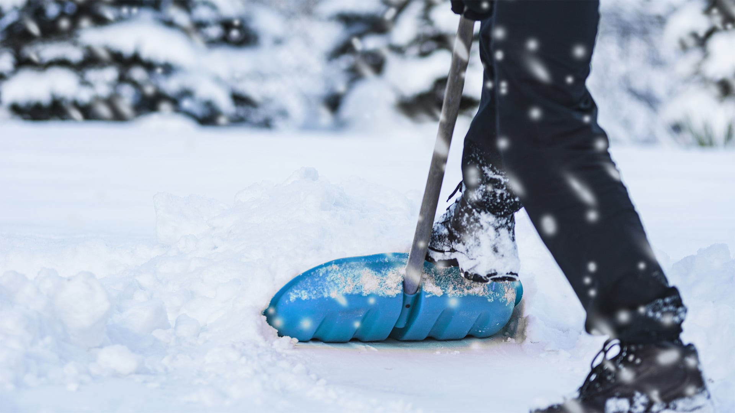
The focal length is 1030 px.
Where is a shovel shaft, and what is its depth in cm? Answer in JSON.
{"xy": [439, 156], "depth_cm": 202.6}
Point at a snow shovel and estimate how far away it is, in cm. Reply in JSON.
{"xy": [398, 275], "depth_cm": 217.0}
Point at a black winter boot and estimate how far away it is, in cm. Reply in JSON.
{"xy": [642, 381], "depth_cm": 163.1}
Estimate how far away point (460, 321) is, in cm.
221.3
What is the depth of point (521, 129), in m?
1.679
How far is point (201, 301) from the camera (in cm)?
213.3
